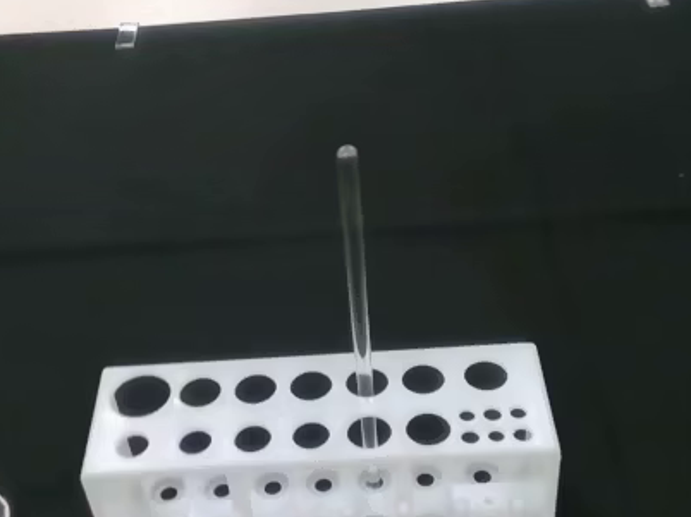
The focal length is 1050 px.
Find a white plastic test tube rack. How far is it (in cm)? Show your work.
Pixel: (322, 500)
Edge pixels: (85, 492), (559, 468)
Span in the image = √((559 − 85)² + (492 − 468)²) = 475 px
Actual span ≈ 22.8 cm
Distance = focal length × actual span ÷ span in the image = 1050 × 22.8 ÷ 475 = 50.4 cm
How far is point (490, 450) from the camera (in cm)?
49.2
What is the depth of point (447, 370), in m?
0.533
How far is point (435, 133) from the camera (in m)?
0.851
